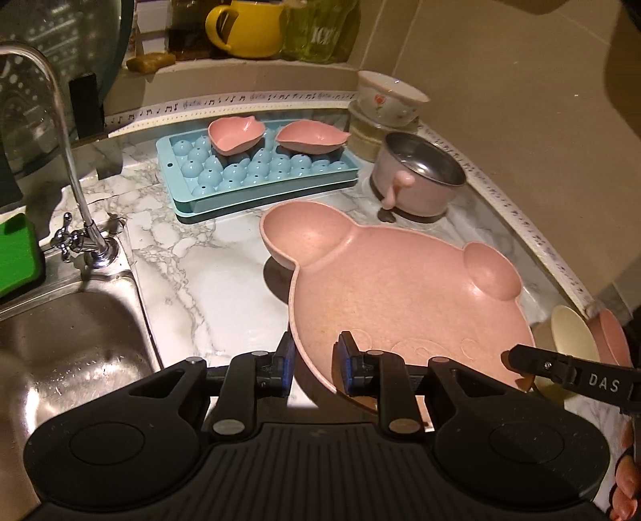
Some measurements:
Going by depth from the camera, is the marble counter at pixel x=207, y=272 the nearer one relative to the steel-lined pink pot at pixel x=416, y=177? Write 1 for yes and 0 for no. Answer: 1
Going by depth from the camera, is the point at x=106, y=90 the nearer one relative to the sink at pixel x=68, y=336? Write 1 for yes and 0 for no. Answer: 1
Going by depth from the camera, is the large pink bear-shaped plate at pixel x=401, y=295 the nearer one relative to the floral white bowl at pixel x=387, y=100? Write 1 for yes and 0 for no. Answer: 1
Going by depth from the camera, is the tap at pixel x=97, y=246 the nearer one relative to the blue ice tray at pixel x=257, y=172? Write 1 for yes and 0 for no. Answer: 1
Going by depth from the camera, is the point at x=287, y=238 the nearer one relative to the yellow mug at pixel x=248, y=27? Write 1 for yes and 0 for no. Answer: 1
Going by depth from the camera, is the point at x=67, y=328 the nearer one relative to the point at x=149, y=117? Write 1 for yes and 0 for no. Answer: 1
